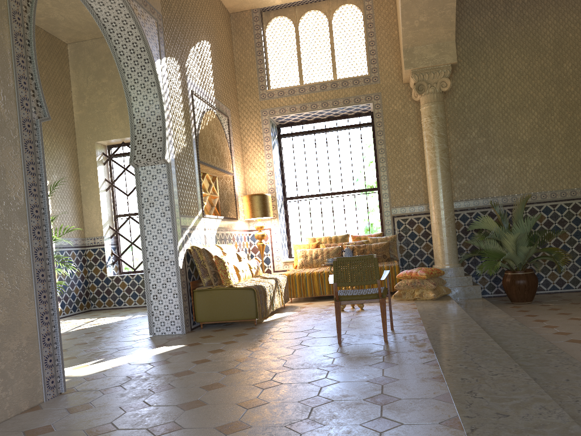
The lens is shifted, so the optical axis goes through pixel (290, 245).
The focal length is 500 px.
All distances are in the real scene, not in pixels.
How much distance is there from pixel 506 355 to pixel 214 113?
8669 mm

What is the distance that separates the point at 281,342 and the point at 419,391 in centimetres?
322

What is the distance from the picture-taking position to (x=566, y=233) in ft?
40.8

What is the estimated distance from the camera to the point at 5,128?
5200mm

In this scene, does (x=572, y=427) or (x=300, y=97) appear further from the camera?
(x=300, y=97)

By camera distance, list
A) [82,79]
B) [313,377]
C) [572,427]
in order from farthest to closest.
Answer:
[82,79], [313,377], [572,427]

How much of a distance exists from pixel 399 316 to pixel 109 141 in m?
10.4

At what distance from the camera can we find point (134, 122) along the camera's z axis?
9167 mm

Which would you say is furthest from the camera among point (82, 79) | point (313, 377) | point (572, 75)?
point (82, 79)

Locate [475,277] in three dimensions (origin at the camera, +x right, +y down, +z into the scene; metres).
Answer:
(4.75, 0.81, 12.87)

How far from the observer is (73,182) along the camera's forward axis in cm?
1466

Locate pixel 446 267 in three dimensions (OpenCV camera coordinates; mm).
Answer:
(3752, 518, 12060)

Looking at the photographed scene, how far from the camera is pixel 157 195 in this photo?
9132mm

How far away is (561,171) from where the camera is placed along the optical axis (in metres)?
12.4

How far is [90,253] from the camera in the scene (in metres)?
15.0

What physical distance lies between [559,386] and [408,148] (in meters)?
9.08

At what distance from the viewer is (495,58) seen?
499 inches

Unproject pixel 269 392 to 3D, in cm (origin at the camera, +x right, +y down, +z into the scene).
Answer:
(-21, 146, 501)

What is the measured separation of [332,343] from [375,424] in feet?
10.4

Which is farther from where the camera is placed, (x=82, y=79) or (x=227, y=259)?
(x=82, y=79)

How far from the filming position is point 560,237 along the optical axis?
491 inches

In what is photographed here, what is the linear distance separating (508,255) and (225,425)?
833cm

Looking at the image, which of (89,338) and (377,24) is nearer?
(89,338)
